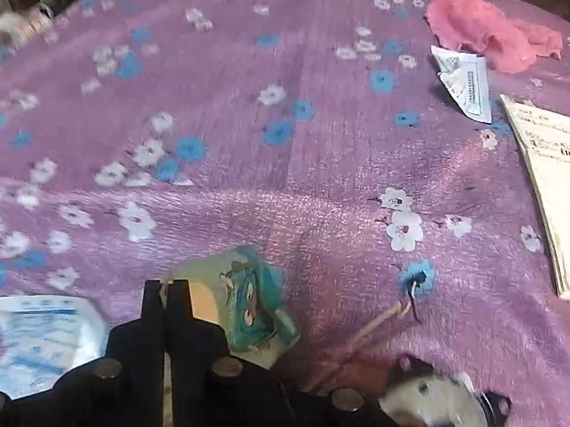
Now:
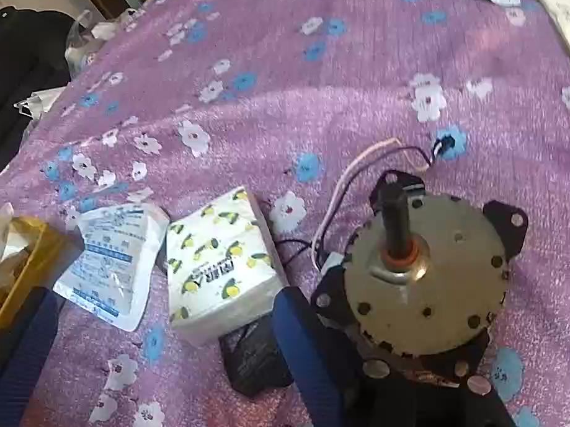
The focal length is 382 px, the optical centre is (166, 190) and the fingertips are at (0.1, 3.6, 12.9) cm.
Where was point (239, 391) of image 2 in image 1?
out of view
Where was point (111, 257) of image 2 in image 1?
[42, 372]
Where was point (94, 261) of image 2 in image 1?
[22, 377]
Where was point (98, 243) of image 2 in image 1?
[26, 355]
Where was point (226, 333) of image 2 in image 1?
out of view
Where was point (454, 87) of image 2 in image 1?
[433, 219]
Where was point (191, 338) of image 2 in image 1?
out of view
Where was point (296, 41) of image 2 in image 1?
[253, 113]
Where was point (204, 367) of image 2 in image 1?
out of view
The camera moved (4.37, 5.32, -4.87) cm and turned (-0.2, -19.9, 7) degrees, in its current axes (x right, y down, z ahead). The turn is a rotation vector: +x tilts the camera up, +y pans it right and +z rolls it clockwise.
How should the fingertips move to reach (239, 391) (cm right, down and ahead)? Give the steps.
Match in image 1: out of view, so can't triangulate
Depth ≈ 14.3 cm
Right of the camera ≈ 3.1 cm
Down from the camera ≈ 8.5 cm
Offset = (right, down, depth) - fingertips = (3.1, 8.5, 14.3) - (0.1, 3.6, 12.9) = (3.0, 4.9, 1.4) cm
Is that point where the fingertips would close? no
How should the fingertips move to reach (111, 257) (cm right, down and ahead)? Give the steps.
Match in image 1: (42, 372)
Lens distortion: too large to triangulate
Depth ≈ 22.6 cm
Right of the camera = (x - centre x) · depth / focal length = (111 - 166) · 22.6 / 382 = -3.3 cm
Down from the camera = (y - centre y) · depth / focal length = (257 - 190) · 22.6 / 382 = 4.0 cm
Offset = (right, down, depth) - fingertips = (-3.3, 4.0, 22.6) - (0.1, 3.6, 12.9) = (-3.4, 0.4, 9.7) cm
Is that point where the fingertips would close? no
